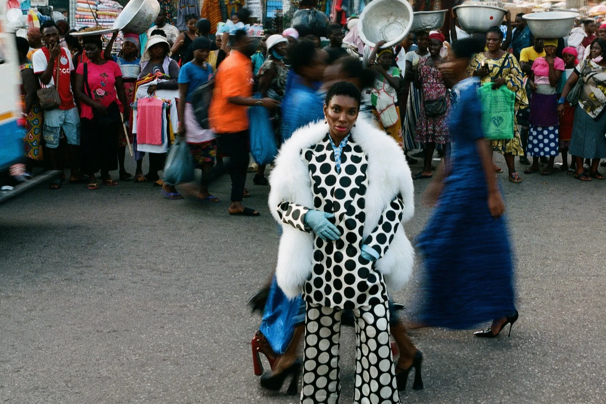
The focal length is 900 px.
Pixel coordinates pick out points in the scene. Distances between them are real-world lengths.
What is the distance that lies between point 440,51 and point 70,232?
18.0 feet

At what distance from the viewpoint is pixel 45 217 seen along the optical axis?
823 cm

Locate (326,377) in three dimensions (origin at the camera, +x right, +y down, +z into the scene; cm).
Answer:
(10, 74, 382)

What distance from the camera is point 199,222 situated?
8092mm

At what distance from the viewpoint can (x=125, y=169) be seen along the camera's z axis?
1081cm

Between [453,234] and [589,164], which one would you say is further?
[589,164]

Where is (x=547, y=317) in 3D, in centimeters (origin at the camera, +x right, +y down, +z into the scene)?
(147, 69, 546)

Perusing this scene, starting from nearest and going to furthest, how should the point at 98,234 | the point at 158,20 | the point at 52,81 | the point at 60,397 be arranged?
the point at 60,397 → the point at 98,234 → the point at 52,81 → the point at 158,20

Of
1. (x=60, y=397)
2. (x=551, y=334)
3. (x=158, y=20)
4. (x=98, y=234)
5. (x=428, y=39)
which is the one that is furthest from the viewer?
(x=158, y=20)

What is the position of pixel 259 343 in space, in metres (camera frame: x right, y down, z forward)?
(-0.21, 0.68, 4.37)

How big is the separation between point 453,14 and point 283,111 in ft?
34.1

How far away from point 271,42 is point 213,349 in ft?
16.5

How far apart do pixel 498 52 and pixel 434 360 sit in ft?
19.7

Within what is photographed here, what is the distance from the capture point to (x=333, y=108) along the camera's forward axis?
372 cm

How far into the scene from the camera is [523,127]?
36.8 ft

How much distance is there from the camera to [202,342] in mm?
4983

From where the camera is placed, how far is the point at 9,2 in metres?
13.3

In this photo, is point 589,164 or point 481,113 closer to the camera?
point 481,113

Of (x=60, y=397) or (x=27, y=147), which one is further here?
(x=27, y=147)

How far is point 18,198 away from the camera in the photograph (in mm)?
9057

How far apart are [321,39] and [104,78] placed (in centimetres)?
307

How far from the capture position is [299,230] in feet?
12.1

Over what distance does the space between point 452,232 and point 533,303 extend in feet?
4.25
